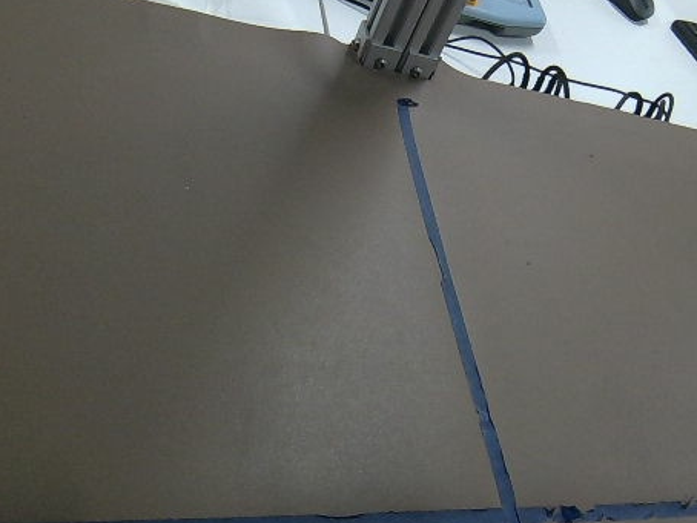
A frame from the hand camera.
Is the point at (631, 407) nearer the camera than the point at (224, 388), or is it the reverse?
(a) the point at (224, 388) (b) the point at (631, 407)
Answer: a
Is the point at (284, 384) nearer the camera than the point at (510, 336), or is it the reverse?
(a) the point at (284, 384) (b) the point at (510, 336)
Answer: a
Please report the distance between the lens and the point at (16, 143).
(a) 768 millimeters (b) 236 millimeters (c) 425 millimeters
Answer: c
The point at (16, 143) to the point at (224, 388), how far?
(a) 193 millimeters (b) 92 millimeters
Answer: a
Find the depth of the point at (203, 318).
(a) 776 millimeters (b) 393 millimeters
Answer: b
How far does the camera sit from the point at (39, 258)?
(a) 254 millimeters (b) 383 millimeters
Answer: b
